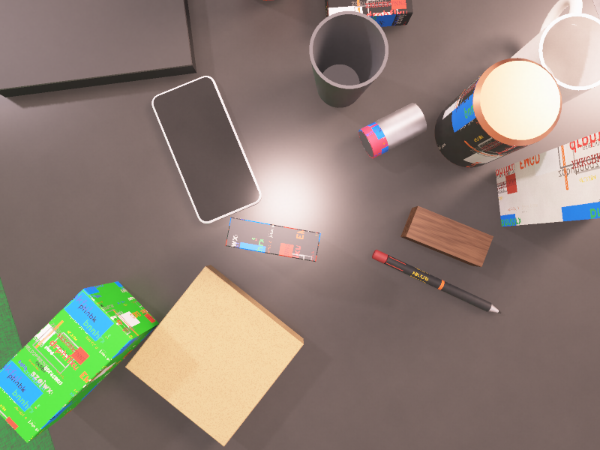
distance from camera to the box at [215, 354] = 42.9 centimeters
straight-line distance the box at [215, 354] to the pen at [434, 281] = 23.2 centimeters
the phone at [206, 149] depth estimate = 45.9 centimeters
distance from the phone at [206, 149] to pixel [338, 89] = 15.4 centimeters
depth of the pen at [434, 281] = 45.2 centimeters
distance from camera to pixel [0, 421] = 65.1 centimeters
depth difference (pixel [313, 263] farther than pixel [338, 89]) = 7.2 centimeters
